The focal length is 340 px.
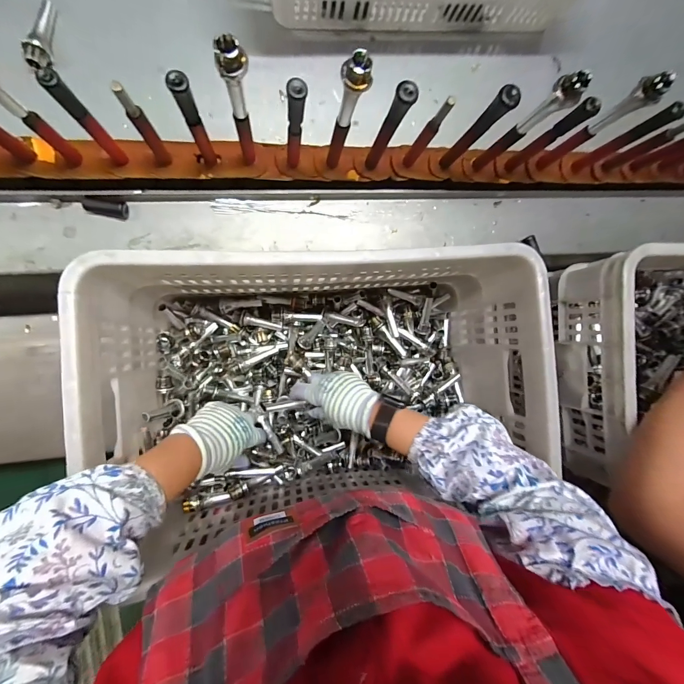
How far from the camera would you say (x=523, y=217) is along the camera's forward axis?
1.989 feet

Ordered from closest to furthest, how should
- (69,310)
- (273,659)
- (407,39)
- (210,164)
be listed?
(273,659), (69,310), (210,164), (407,39)

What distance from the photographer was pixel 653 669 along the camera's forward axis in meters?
0.182

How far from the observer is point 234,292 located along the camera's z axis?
20.79 inches

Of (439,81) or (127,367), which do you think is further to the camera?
(439,81)

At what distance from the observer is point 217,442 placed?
0.411m

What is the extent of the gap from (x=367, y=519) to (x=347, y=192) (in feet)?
1.340

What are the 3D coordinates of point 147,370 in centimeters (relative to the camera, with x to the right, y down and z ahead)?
(-27.8, 4.1, 48.9)

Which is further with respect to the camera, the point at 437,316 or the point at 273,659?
the point at 437,316

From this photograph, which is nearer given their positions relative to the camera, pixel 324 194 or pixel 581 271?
pixel 324 194

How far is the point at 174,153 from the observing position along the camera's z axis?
0.426 m

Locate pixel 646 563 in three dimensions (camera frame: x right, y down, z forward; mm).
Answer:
(241, 176, 271)

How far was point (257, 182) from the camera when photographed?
49.6 centimetres

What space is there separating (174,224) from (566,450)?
68.0cm

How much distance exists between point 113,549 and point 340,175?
1.561 ft

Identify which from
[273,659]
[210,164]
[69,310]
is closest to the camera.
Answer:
[273,659]

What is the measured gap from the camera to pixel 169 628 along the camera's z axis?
0.713ft

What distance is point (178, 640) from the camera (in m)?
0.209

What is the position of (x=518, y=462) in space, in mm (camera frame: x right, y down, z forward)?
(189, 129, 365)

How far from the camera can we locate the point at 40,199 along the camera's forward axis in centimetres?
42.2

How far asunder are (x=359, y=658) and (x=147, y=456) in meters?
0.337

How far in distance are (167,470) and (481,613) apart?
36.1cm

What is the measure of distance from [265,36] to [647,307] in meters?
0.745
